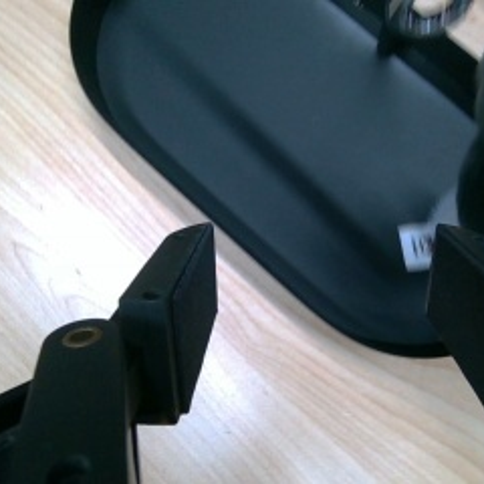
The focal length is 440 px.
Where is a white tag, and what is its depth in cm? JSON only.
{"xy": [414, 232], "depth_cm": 24.7}
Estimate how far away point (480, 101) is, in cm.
10.9
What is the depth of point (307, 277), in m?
0.249
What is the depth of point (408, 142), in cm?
25.2
